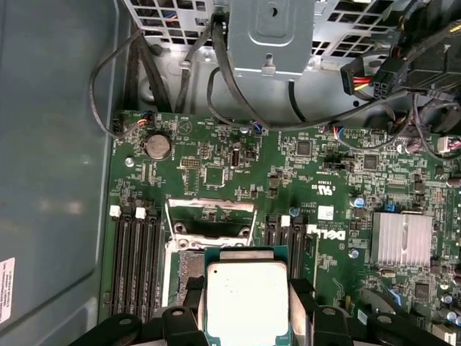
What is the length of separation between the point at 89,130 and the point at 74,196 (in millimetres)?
50

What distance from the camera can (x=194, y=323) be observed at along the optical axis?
0.095 metres

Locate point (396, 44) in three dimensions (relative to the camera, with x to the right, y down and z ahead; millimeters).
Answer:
(96, -74, 167)

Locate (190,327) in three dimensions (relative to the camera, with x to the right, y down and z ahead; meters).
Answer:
(-0.013, 0.049, 0.091)

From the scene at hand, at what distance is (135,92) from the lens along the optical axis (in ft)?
0.864

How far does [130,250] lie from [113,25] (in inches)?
7.35

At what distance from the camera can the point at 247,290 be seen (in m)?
0.138

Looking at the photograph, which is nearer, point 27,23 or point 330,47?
point 27,23

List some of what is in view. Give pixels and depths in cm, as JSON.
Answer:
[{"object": "cpu cover", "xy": [211, 213], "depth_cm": 24.3}, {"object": "finned heat sink", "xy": [402, 239], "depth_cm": 23.4}]

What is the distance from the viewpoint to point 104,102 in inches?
9.05

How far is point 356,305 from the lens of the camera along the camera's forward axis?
0.718 ft

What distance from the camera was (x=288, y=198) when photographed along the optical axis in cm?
24.6

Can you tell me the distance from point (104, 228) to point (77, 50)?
5.45 inches

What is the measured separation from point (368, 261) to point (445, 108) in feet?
0.503

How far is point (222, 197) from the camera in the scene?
0.805 feet

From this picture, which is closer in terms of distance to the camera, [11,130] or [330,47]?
[11,130]

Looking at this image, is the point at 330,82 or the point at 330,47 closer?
the point at 330,47

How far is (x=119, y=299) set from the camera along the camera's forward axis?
0.240 metres
